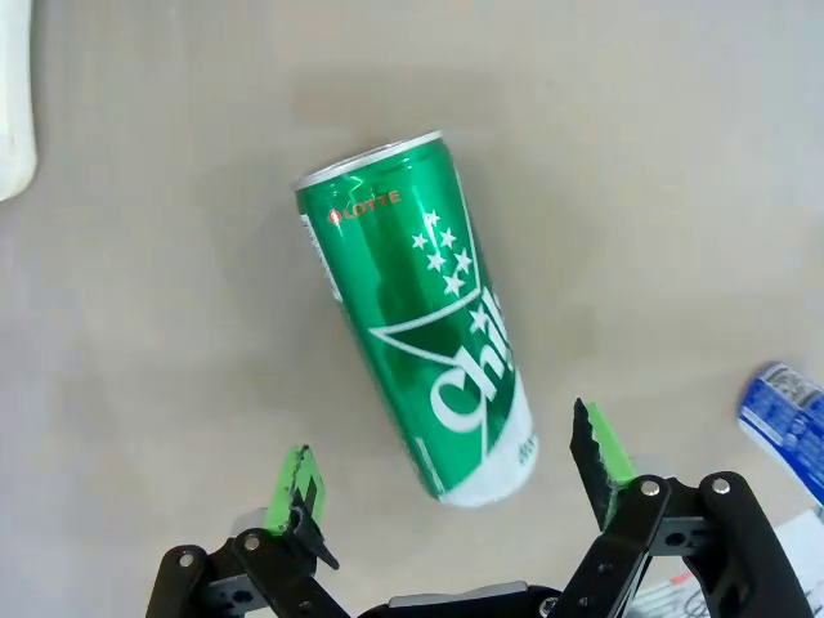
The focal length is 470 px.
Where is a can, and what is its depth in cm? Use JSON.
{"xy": [384, 215], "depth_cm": 12.8}
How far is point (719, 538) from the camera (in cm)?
7.9
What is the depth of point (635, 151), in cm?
17.8
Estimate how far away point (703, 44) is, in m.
0.163
